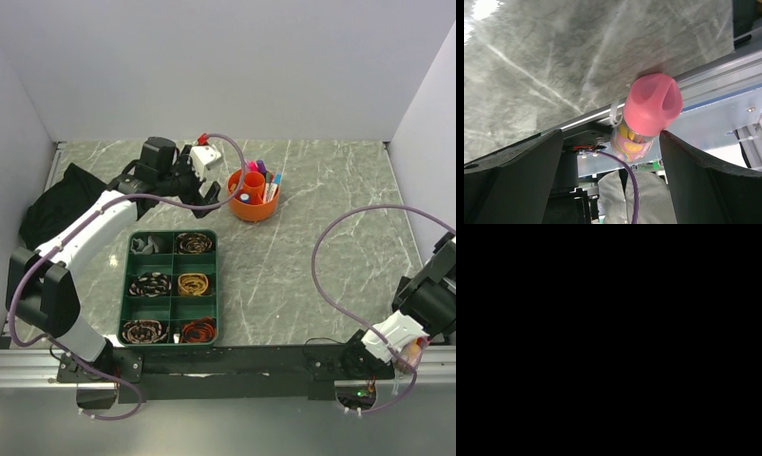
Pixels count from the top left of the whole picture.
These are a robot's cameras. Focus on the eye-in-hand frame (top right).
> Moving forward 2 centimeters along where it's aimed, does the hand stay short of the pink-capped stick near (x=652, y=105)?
no
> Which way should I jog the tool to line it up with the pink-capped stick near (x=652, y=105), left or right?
right
